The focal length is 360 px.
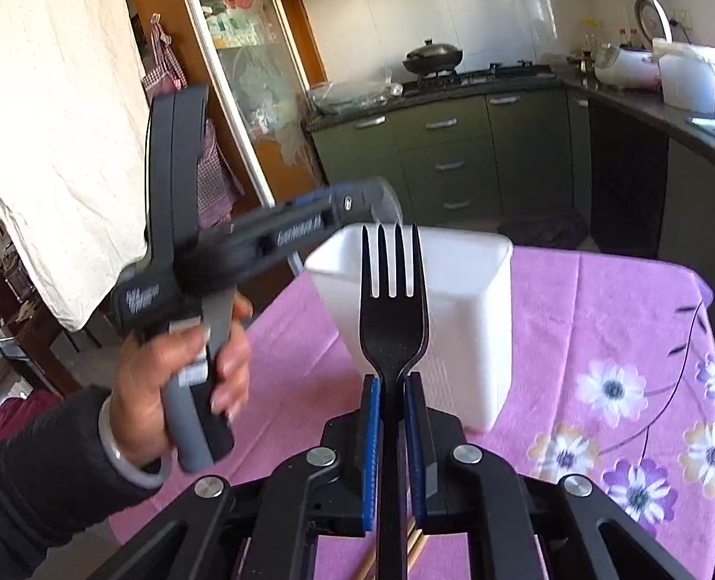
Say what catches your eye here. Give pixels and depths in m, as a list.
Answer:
- counter (636, 102): 0.737 m
- fork (392, 314): 0.134 m
- basket (448, 290): 0.194 m

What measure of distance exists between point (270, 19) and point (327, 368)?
1.822 m

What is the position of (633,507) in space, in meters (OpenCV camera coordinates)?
(0.203, 0.162, 0.169)

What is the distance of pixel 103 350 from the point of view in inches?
87.54

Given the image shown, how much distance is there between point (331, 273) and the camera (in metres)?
0.246

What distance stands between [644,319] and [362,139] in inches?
63.29

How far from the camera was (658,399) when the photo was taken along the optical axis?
224 millimetres

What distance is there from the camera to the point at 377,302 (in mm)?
137

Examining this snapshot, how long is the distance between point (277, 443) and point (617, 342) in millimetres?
364

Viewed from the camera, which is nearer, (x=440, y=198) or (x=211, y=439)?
(x=211, y=439)

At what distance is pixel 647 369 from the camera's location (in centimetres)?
25.1

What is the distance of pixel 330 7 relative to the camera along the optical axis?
5.474ft

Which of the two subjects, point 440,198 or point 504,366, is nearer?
point 504,366

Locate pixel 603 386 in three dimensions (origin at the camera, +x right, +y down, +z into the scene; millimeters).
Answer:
(223, 88, 262)

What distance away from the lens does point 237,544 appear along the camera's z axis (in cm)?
6.3

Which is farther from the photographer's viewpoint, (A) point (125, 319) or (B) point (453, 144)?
(B) point (453, 144)

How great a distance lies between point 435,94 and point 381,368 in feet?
5.457

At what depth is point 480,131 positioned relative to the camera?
1.518m
